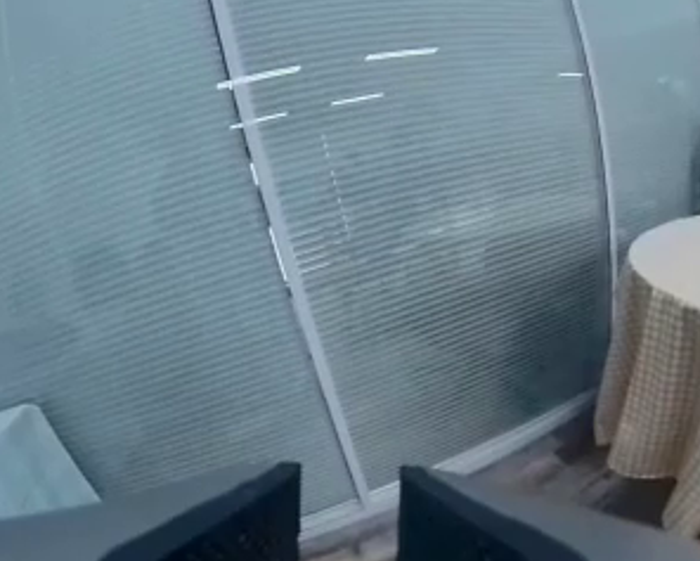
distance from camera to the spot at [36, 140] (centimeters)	64.4
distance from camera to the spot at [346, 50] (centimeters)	77.1
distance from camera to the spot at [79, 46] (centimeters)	62.3
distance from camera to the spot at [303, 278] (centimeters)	86.8
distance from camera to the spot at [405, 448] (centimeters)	106.9
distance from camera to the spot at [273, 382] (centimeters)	91.2
